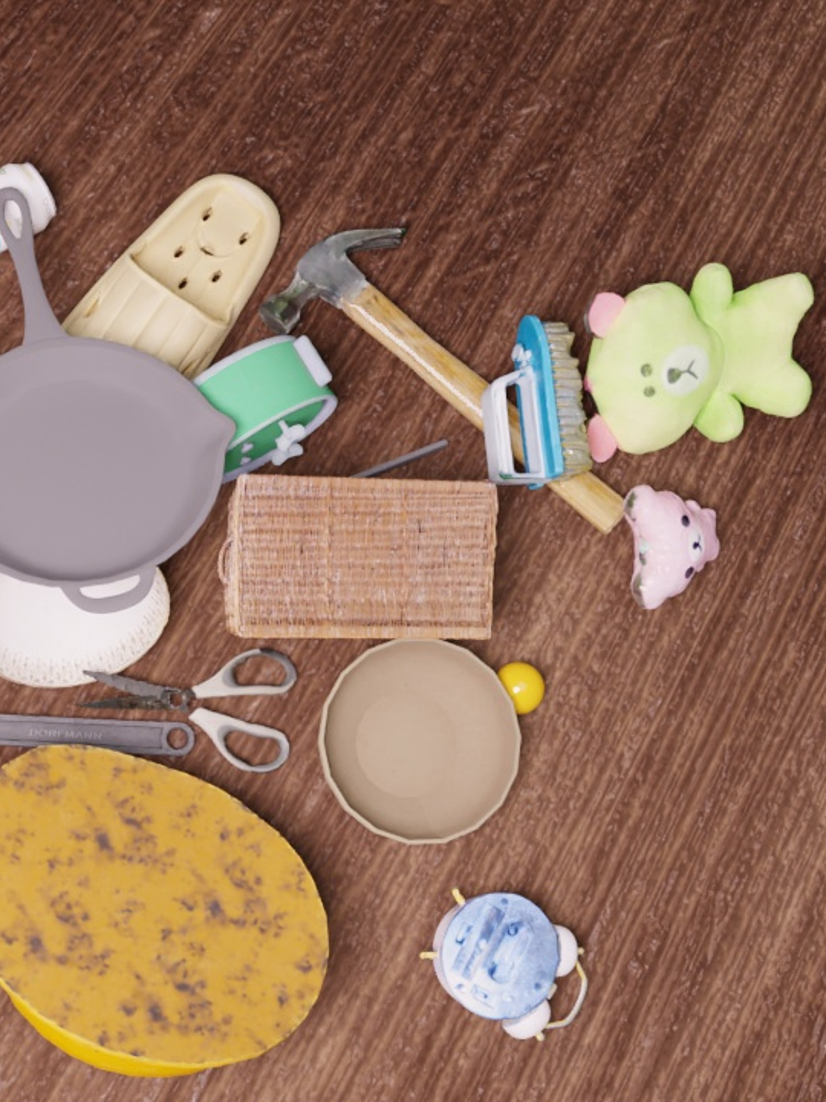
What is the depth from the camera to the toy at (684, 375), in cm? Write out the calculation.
Edges: (584, 379), (810, 379)
Actual size across the view ≈ 18.5 cm
Size in pixels = 810 − 584 = 226 px
Focal length ≈ 1400 px
Depth = focal length × actual size ÷ size in pixels = 1400 × 18.5 ÷ 226 = 114.6 cm
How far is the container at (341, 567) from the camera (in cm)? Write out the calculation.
Edges: (218, 559), (494, 562)
Actual size across the view ≈ 20.3 cm
Size in pixels = √((494 − 218)² + (562 − 559)²) = 276 px
Depth = focal length × actual size ÷ size in pixels = 1400 × 20.3 ÷ 276 = 103.0 cm
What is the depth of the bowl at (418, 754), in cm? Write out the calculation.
Edges: (418, 640), (418, 844)
Actual size across the view ≈ 15.3 cm
Size in pixels = 844 − 640 = 204 px
Depth = focal length × actual size ÷ size in pixels = 1400 × 15.3 ÷ 204 = 105.0 cm
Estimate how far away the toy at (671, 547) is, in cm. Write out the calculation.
Edges: (647, 485), (647, 610)
Actual size across the view ≈ 10.1 cm
Size in pixels = 610 − 485 = 125 px
Depth = focal length × actual size ÷ size in pixels = 1400 × 10.1 ÷ 125 = 113.1 cm
